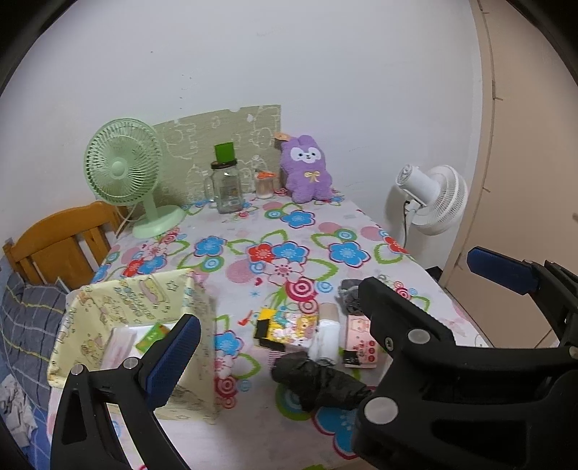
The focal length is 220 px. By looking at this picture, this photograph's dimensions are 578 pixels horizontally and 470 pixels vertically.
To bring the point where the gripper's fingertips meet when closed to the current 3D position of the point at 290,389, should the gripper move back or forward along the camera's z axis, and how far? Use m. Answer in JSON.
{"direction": "forward", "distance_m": 0.064}

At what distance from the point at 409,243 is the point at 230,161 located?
99.5 cm

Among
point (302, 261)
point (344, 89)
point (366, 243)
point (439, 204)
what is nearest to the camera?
point (302, 261)

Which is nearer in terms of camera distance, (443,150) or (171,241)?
(171,241)

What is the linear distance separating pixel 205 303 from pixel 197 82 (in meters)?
0.619

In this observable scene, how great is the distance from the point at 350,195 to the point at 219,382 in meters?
0.772

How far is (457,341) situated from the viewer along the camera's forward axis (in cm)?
23.6

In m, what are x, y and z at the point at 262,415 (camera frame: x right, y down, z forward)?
(-0.031, 0.176, 0.191)

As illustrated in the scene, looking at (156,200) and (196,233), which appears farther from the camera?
(156,200)

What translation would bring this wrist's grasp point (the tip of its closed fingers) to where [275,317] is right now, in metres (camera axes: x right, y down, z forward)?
(-0.020, 0.048, 0.145)

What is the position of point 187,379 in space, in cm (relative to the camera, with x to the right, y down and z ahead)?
(-8.4, 10.3, 14.4)

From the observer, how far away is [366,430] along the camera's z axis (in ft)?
0.117

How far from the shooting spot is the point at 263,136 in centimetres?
62.3

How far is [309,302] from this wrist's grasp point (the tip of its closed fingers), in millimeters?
201

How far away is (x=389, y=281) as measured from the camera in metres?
0.349

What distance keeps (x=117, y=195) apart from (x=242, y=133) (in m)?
0.404

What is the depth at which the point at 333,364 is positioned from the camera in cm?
23.2

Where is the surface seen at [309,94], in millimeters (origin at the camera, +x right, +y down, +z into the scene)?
(57, -499, 571)

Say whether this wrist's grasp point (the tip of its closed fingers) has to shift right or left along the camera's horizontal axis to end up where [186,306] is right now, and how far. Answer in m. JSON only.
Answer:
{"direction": "left", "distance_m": 0.103}

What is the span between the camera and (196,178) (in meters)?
0.638

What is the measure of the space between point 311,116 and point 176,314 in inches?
26.24

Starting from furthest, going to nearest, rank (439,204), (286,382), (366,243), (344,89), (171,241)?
1. (439,204)
2. (344,89)
3. (171,241)
4. (366,243)
5. (286,382)

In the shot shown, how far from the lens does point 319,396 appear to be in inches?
7.45

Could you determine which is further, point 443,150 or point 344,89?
point 443,150

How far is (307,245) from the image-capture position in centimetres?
44.5

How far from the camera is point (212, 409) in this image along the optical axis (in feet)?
0.576

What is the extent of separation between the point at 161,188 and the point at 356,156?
0.684m
